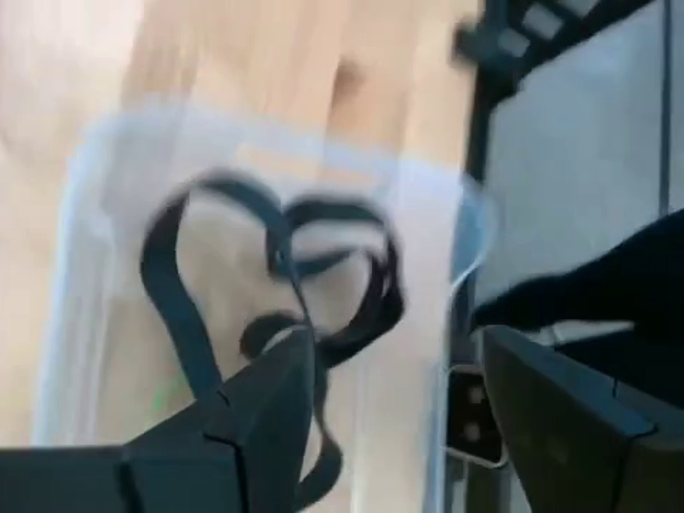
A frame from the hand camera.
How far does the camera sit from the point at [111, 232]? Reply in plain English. As far as I can tell, the point at [111, 232] is 0.184 m from the camera.
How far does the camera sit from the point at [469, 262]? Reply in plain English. As far as I can tell, the point at [469, 262] is 0.261 m from the camera.
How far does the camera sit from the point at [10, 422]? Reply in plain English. As far as I can tell, the point at [10, 422] is 0.162 m from the camera.
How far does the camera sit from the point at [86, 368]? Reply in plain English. As far as I can tell, the point at [86, 368] is 0.174 m from the camera.
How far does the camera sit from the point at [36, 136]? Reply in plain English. As far as I can tell, the point at [36, 136] is 0.177 m from the camera.
